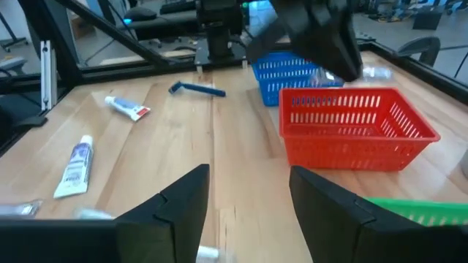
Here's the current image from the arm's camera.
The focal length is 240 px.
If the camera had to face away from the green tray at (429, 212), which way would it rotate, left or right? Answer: left
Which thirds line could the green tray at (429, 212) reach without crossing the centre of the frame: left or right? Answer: right
